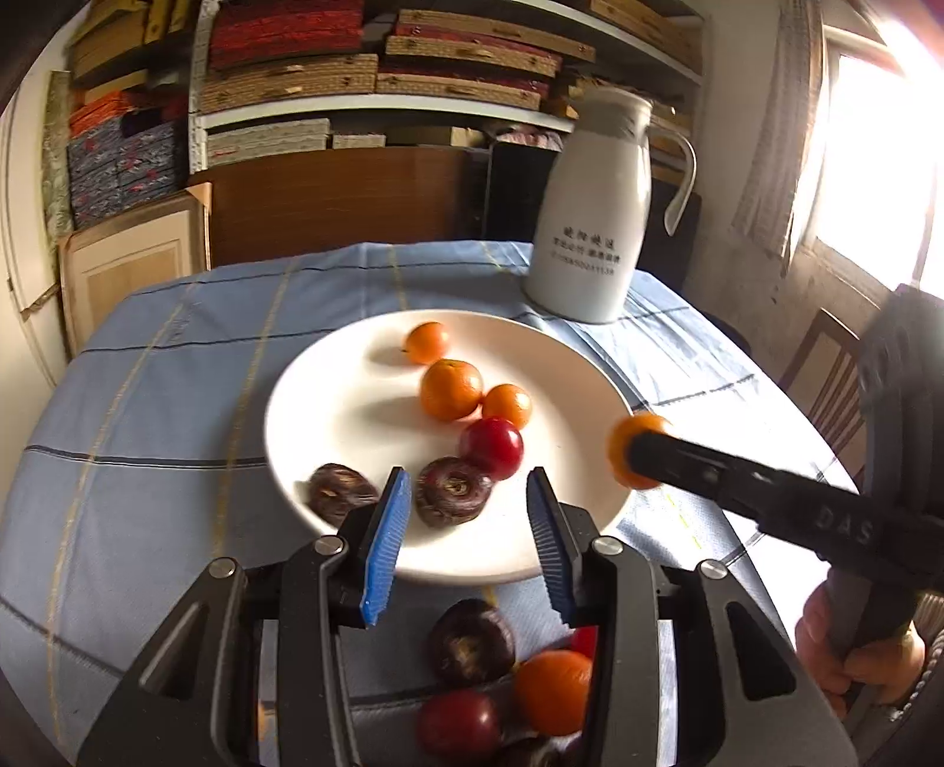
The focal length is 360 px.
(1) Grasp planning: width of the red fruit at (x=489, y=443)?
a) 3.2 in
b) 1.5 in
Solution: b) 1.5 in
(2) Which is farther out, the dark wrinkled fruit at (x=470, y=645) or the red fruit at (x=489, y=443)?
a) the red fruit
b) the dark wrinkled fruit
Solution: a) the red fruit
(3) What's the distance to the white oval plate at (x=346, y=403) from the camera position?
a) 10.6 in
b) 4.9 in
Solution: a) 10.6 in
